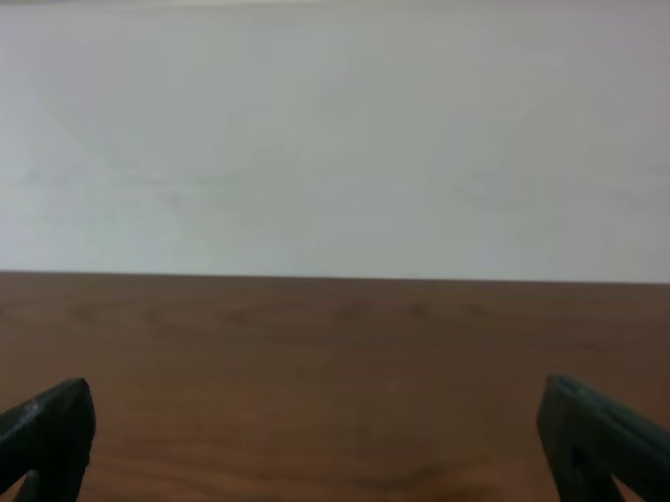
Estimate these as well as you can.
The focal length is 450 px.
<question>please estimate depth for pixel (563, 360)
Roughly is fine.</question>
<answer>approx. 49 cm</answer>
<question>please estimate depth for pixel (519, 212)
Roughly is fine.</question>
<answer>approx. 61 cm</answer>
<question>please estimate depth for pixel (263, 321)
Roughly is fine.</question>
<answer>approx. 54 cm</answer>
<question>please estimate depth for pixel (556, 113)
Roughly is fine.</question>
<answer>approx. 55 cm</answer>
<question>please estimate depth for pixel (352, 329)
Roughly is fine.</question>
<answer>approx. 53 cm</answer>
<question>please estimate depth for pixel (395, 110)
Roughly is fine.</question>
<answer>approx. 55 cm</answer>
